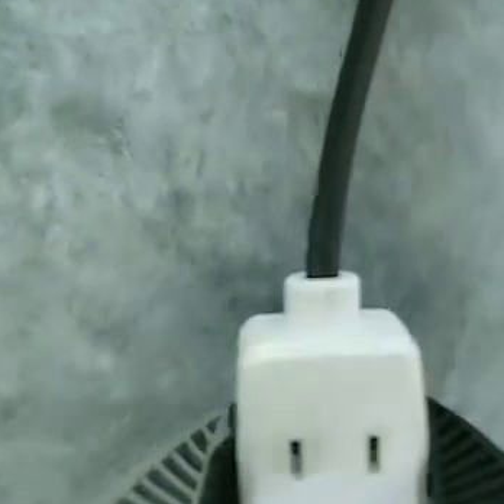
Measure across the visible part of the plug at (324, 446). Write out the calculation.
Actual size ≈ 3.2 cm
Endpoints: (236, 449), (427, 443)
Apparent size = √((427 − 236)² + (449 − 443)²) = 191 px
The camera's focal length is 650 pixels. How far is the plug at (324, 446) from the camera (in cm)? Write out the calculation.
Distance from the camera = focal length × actual size ÷ apparent size = 650 × 3.2 ÷ 191 = 10.9 cm
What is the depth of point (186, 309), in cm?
14.1
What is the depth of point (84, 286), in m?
0.13
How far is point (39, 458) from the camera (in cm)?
13.5
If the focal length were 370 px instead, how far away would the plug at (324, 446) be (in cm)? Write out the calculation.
Distance from the camera = focal length × actual size ÷ apparent size = 370 × 3.2 ÷ 191 = 6.2 cm
